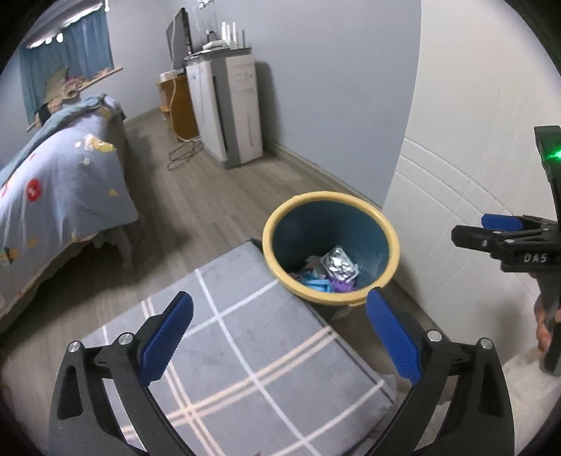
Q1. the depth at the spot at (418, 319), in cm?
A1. 50.4 cm

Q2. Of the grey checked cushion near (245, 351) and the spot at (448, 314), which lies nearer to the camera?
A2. the grey checked cushion near (245, 351)

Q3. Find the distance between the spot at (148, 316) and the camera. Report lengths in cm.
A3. 32.3 cm

